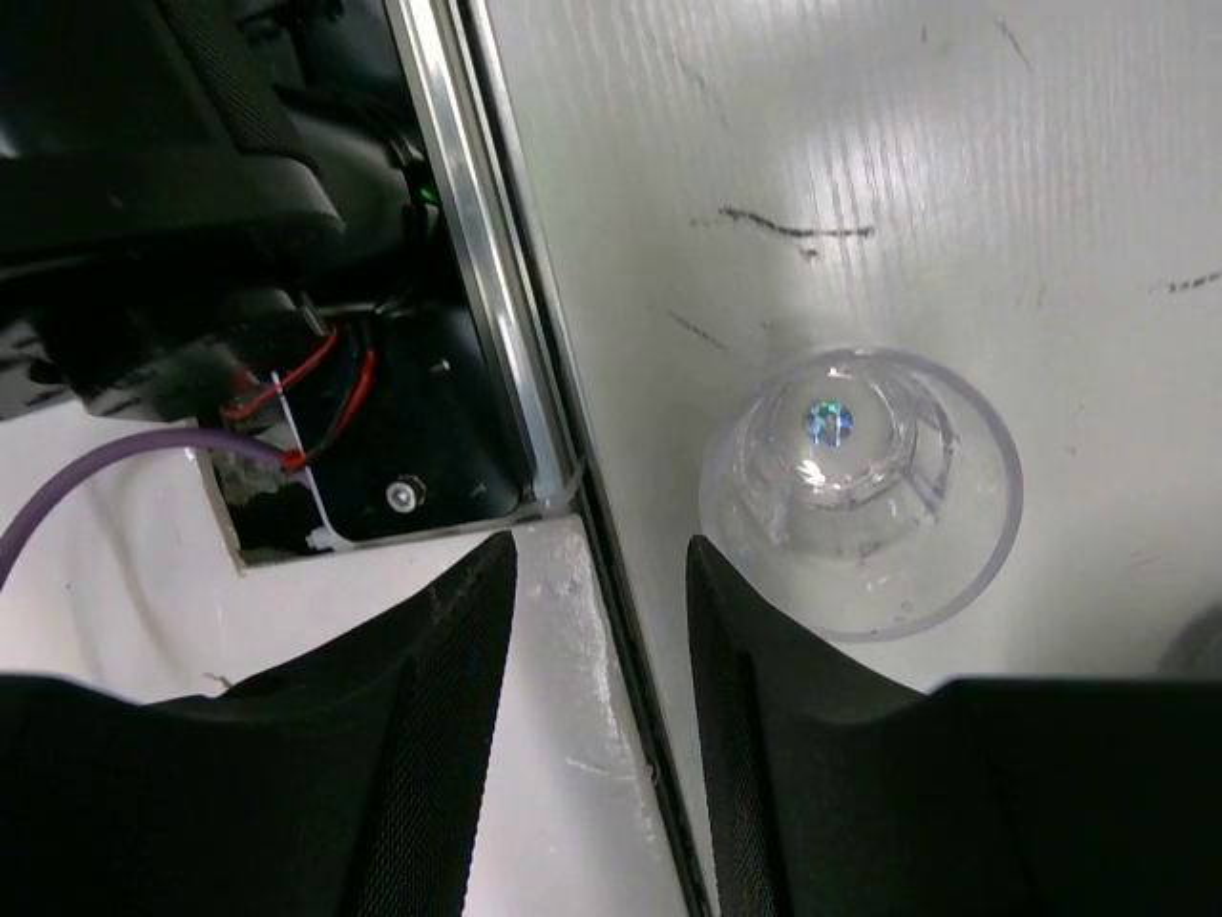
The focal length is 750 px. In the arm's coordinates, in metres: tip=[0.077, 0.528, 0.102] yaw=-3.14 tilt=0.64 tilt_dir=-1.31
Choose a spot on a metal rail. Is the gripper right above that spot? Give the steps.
Metal rail: at (487, 287)
Spot straight below the gripper: (662, 447)
Offset right in the picture ~ -0.051 m
Offset up in the picture ~ 0.047 m
Picture right, in the arm's axes = (cos(yaw), sin(yaw)) = (cos(-3.14), sin(-3.14)) = (-1.000, -0.002)
Picture up, in the arm's axes = (-sin(yaw), cos(yaw)) = (0.002, -1.000)
Move = offset right * picture right + offset up * picture up = -0.051 * (-1.000, -0.002) + 0.047 * (0.002, -1.000) = (0.051, -0.047) m
Goal = tip + move = (0.077, 0.528) + (0.051, -0.047) = (0.128, 0.481) m
Distance to move = sqrt(0.051**2 + (-0.047)**2) = 0.069 m
Lined up (within 0.02 m)? 0.069 >= 0.02, so no
